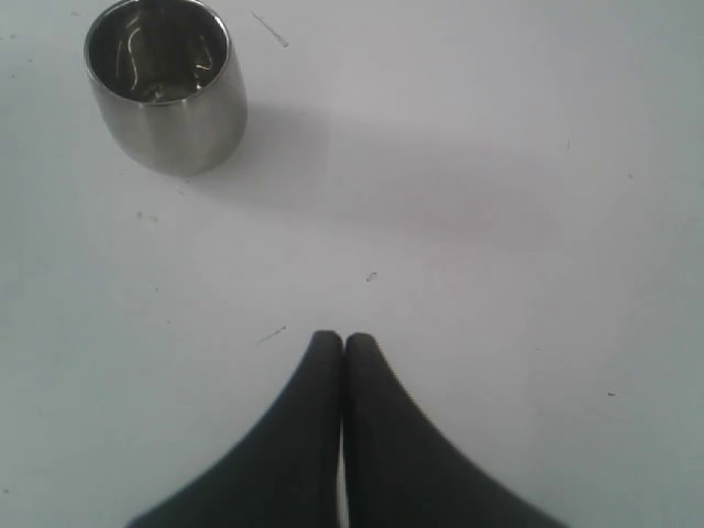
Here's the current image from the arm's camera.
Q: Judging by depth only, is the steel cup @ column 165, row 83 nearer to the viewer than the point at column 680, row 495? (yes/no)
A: no
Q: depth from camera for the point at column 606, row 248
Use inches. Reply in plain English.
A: The point at column 606, row 248 sits 13 inches from the camera.
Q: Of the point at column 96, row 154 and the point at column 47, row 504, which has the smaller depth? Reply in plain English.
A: In the depth comparison of the point at column 96, row 154 and the point at column 47, row 504, the closer one is the point at column 47, row 504.
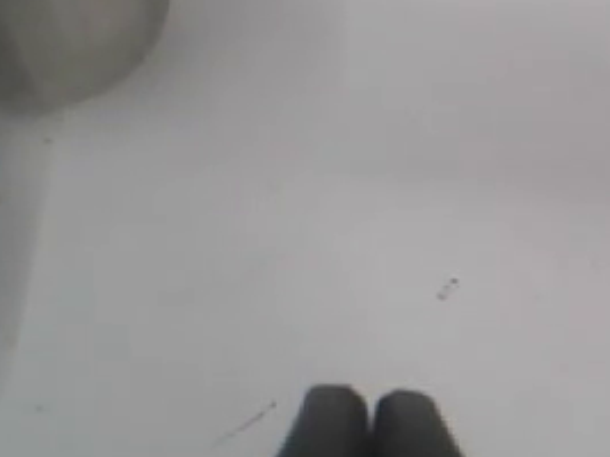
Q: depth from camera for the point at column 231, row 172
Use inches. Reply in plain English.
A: The point at column 231, row 172 sits 13 inches from the camera.
